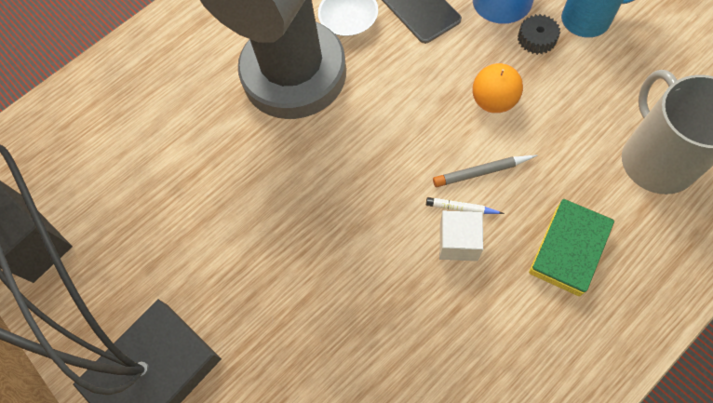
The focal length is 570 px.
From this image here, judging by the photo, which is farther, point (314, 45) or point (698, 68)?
point (698, 68)

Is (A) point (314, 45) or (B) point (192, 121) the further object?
(B) point (192, 121)

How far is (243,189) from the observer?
2.350 ft

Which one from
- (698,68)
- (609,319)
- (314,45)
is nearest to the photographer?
(609,319)

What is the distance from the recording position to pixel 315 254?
2.219ft

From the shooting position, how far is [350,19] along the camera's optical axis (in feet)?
2.649

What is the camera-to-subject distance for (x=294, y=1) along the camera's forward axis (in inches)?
22.60

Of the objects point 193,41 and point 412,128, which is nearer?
point 412,128

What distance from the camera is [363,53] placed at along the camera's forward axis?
78.8 cm

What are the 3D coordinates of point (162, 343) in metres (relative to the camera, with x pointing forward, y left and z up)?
(0.609, 0.211, -0.155)

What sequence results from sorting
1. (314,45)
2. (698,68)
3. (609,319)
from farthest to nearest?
(698,68), (314,45), (609,319)

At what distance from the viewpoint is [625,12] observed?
788 millimetres

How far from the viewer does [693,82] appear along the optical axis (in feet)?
2.031

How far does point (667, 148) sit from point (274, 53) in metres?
0.446

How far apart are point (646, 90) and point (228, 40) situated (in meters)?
0.549

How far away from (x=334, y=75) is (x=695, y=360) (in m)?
1.040

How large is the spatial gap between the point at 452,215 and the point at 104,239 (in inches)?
16.83

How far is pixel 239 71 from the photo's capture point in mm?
747

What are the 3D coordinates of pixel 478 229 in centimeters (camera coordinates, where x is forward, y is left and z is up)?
(63.1, -13.5, -3.1)

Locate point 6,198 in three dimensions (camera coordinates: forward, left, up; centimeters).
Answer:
(64.2, 40.1, 0.3)

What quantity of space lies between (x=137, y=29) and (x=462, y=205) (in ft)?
1.763

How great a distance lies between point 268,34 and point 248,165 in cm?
18.7

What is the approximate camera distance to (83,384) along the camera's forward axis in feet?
1.588
